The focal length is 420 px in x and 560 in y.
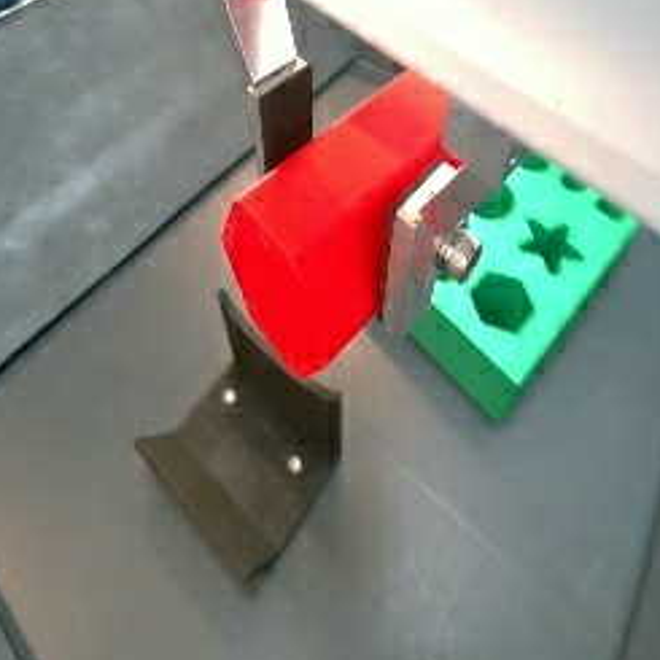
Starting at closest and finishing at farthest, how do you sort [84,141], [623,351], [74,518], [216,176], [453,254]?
[453,254], [74,518], [623,351], [84,141], [216,176]

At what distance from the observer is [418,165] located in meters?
0.13

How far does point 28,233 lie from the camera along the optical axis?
1.315 ft

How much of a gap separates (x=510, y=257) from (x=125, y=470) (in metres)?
0.36

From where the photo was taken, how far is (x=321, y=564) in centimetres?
30.6

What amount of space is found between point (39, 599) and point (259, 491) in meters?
0.17

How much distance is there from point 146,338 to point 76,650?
201 millimetres

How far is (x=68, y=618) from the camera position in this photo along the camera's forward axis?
290 millimetres

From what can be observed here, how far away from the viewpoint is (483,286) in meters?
0.38

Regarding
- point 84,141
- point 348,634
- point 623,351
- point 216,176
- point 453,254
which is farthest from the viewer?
point 216,176

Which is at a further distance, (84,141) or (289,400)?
(84,141)

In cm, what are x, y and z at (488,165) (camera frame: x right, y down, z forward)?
(3.6, -2.8, 9.5)

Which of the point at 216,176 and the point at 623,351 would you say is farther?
the point at 216,176

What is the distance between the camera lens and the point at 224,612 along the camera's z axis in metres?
0.29

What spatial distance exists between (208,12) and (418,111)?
0.49 metres

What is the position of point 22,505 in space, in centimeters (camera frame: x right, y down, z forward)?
(-24.6, 10.6, 32.8)

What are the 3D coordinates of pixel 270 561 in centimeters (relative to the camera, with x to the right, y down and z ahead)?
(-4.3, 12.5, 30.1)

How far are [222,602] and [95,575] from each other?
0.10 m

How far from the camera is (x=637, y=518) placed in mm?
318

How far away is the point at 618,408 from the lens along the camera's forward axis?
36.2 centimetres

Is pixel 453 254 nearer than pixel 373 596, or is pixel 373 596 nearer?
pixel 453 254

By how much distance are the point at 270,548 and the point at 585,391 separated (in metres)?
0.29

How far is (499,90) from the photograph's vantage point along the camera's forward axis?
0.06 m
